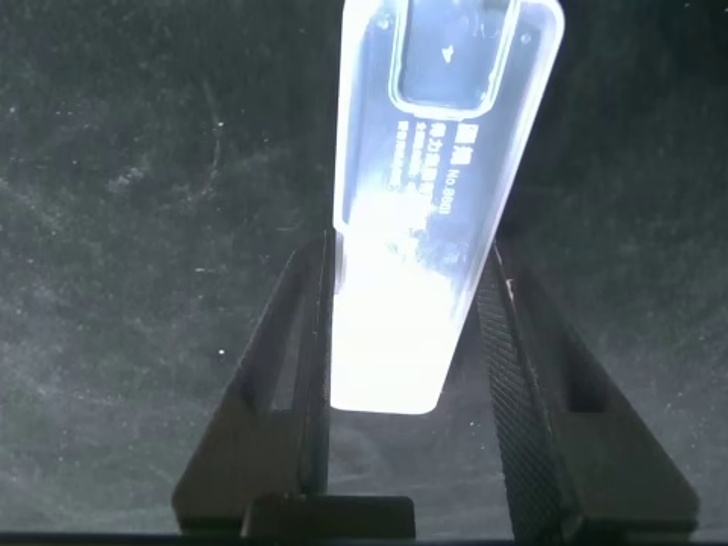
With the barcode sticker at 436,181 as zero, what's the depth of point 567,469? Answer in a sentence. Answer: Depth difference is -3.4 cm.
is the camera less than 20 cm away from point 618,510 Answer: yes
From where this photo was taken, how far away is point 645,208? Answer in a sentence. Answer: It's 11.4 cm away.
